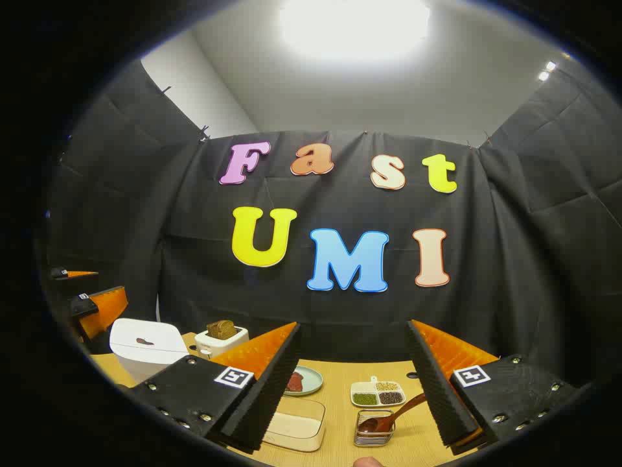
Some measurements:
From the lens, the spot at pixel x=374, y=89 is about 1547 millimeters away.
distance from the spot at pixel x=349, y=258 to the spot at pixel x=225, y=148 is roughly 1095 millimeters
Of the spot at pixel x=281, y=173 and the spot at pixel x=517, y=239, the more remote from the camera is the spot at pixel x=281, y=173.
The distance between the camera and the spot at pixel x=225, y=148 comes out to 1186 millimeters.
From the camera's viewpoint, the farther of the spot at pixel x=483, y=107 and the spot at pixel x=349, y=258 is the spot at pixel x=483, y=107.
